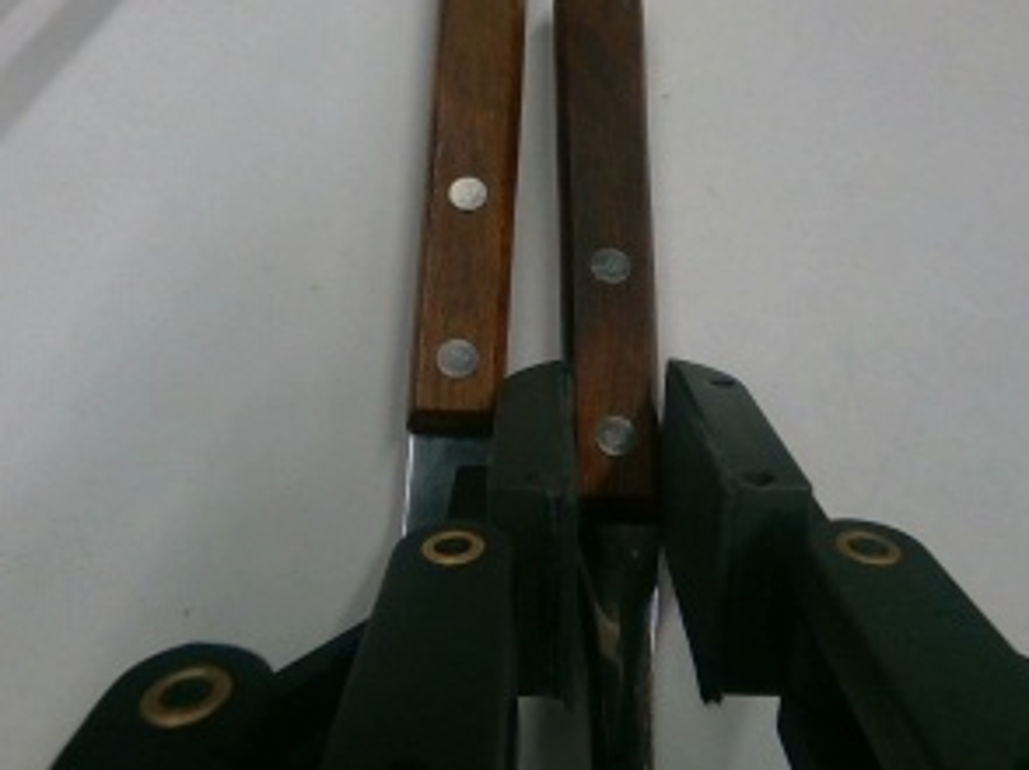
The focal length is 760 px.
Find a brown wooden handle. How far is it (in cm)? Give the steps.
Position in the image: (460, 330)
Endpoints: (428, 192), (512, 199)
Size in pixels = √((512 − 428)² + (199 − 192)²) = 84 px
Actual size ≈ 1.3 cm
Distance from the camera = focal length × actual size / size in pixels = 760 × 1.3 / 84 = 11.8 cm
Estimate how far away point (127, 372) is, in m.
0.115
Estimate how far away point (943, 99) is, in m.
0.144
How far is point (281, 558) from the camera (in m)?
0.106
